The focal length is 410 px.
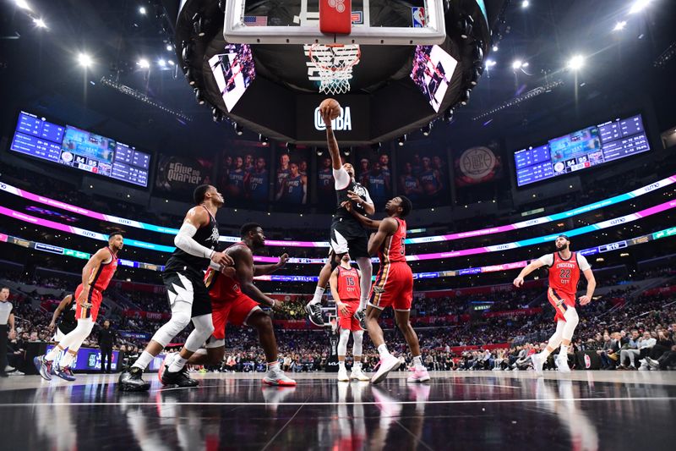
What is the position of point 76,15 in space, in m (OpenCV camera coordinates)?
(-15.75, -12.62, 24.41)

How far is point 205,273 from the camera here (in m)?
4.96

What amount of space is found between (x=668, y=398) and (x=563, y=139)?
41217 millimetres

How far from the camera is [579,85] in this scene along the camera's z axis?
33.2m

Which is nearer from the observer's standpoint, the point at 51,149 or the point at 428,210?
the point at 51,149

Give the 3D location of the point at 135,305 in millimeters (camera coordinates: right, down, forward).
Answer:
(-17708, 6950, 35469)

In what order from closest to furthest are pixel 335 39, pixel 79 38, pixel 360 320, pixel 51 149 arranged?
pixel 335 39 < pixel 360 320 < pixel 79 38 < pixel 51 149

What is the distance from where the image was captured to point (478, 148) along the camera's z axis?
141 ft

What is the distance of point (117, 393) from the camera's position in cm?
389

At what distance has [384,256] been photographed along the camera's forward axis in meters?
5.42

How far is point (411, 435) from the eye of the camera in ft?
5.45

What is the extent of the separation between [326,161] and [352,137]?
36.0 m

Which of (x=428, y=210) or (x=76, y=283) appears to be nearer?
(x=76, y=283)

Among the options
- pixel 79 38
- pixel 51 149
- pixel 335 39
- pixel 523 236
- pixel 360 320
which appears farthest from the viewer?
pixel 523 236

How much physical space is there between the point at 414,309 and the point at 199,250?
38.9 meters

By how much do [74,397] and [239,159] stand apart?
40857 millimetres

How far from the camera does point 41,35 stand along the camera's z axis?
83.0 feet

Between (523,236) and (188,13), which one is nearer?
(188,13)

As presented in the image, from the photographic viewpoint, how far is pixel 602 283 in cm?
3497

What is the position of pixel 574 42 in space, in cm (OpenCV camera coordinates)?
(1622, -1254, 2784)

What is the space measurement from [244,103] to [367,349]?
1078 inches

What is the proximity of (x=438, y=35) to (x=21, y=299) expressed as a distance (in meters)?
31.2

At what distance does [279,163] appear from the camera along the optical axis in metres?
43.9
